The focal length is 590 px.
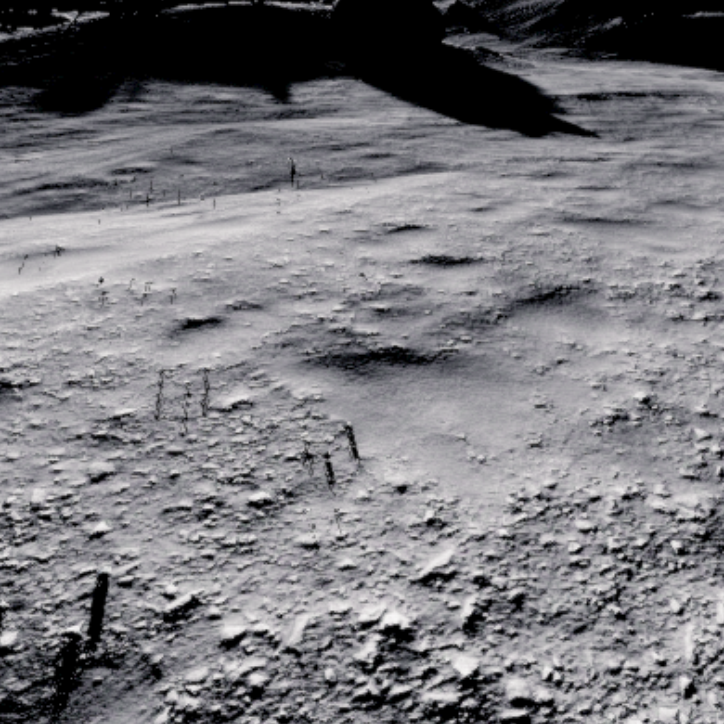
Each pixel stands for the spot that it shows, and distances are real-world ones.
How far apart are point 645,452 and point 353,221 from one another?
445cm

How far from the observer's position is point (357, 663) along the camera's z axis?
2.14 metres

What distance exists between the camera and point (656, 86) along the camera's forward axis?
20.4 meters

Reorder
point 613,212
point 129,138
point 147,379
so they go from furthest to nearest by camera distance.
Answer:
point 129,138 → point 613,212 → point 147,379

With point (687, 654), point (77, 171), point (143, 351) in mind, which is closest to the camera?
point (687, 654)

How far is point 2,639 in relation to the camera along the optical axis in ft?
7.60

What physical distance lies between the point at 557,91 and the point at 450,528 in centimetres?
1945

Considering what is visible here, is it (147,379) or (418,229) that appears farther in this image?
(418,229)

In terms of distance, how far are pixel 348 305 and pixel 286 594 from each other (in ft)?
8.71

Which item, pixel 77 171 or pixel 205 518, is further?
pixel 77 171

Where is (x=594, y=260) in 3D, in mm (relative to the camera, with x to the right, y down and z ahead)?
(2315, -1007, 5531)

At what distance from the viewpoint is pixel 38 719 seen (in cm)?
206

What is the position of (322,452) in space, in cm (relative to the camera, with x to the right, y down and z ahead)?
(-18, 44, 315)

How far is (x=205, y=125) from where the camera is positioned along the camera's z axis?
1458 cm

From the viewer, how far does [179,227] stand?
7021mm

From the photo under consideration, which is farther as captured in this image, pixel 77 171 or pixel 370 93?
pixel 370 93

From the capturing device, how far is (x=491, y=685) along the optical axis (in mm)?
2034

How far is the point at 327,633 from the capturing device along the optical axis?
2.24 meters

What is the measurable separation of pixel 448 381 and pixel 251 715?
7.01 ft

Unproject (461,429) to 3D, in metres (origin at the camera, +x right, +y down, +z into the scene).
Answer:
(0.56, 0.36, 3.28)

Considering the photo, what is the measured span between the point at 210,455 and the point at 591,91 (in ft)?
65.1

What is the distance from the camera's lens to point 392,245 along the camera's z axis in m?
5.89

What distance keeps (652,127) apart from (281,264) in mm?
11713
